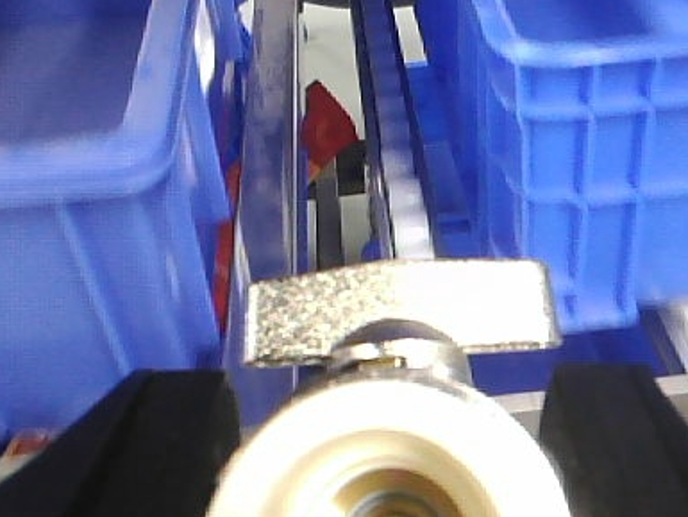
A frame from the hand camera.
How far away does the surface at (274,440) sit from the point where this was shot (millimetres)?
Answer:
The camera is 101 millimetres from the surface at (274,440).
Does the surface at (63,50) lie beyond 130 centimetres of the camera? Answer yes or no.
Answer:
no
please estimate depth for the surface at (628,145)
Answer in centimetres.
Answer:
39.8 centimetres, roughly.
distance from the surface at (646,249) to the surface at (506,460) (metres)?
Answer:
I get 0.362 metres.
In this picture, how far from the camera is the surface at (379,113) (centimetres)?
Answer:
About 64.6 centimetres from the camera.
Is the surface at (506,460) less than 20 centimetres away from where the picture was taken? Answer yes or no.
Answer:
yes
